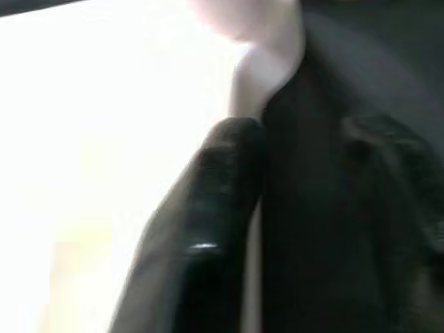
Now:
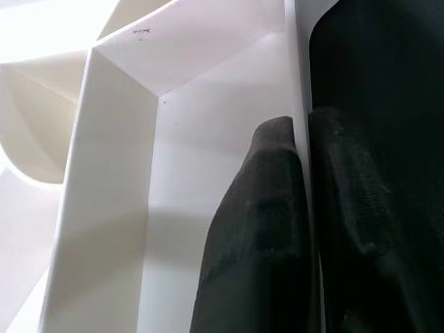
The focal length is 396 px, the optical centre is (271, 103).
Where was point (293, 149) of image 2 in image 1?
on the gripper
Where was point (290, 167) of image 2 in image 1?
on the gripper
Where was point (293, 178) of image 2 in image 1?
on the gripper
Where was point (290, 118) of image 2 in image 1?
on the gripper
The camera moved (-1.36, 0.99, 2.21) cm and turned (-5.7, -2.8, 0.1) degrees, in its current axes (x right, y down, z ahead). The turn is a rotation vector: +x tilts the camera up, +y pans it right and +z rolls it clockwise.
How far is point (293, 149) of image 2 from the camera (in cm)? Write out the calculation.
In image 1: it moves with the camera, so can't triangulate
Depth by eye: about 7.2 cm
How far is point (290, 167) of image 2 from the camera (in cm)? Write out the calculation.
In image 1: it moves with the camera, so can't triangulate
Depth by eye: about 6.8 cm
